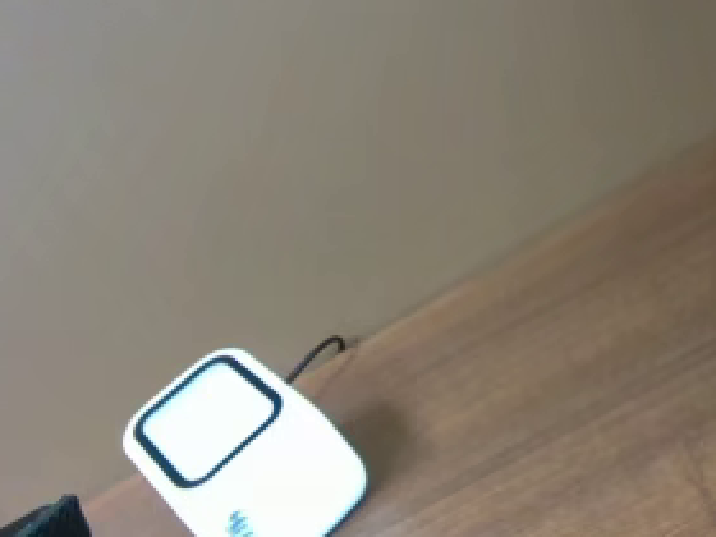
**Question:** Compared with the spot at <563, 405>, is the spot at <200, 39> farther from the camera?
(A) No
(B) Yes
**Answer:** B

**Question:** Of the spot at <285, 162> and the spot at <673, 451>, which sits deeper in the scene?
(A) the spot at <285, 162>
(B) the spot at <673, 451>
**Answer:** A

**Question:** Compute the norm of the vector from the spot at <676, 497> to the spot at <459, 533>.
(A) 2 cm
(B) 11 cm
(C) 6 cm
(D) 3 cm
**Answer:** B

**Question:** Range to the spot at <297, 3>?
(A) 25 cm
(B) 17 cm
(C) 56 cm
(D) 38 cm
**Answer:** C

**Question:** how far apart the spot at <200, 39> and the spot at <285, 162>
(A) 5 cm
(B) 10 cm
**Answer:** B

